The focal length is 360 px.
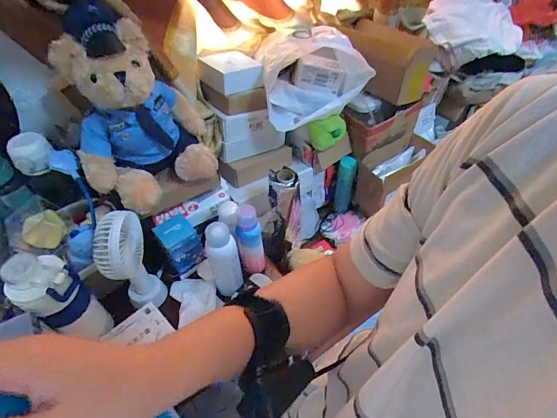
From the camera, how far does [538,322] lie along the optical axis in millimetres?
155

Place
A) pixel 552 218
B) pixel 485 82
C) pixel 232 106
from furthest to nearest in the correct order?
pixel 485 82 > pixel 232 106 > pixel 552 218

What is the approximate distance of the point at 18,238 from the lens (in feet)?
2.04

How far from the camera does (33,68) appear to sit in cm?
62.4

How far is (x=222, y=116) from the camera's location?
29.57 inches

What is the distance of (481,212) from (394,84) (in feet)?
2.38

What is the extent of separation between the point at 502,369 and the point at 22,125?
0.78 m

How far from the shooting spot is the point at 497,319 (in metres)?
0.17

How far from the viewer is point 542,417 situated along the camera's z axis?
144 millimetres

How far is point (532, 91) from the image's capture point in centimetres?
19.8

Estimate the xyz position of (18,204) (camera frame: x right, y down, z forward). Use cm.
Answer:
(-43.7, -0.8, 64.2)

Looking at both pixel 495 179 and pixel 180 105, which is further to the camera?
pixel 180 105

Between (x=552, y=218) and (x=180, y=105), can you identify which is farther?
(x=180, y=105)

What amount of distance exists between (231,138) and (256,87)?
0.12 meters

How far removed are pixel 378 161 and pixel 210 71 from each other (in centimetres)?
44.7

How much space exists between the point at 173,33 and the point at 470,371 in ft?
2.55

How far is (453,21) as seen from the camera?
3.217 ft

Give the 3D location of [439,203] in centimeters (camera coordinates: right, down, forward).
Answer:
(11.0, -0.4, 23.6)

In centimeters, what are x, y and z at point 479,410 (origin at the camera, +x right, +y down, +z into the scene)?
(9.9, 9.9, 16.8)

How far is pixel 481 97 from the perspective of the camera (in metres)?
1.05

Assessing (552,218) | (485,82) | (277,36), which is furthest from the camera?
(485,82)

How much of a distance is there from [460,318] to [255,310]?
16.1 cm
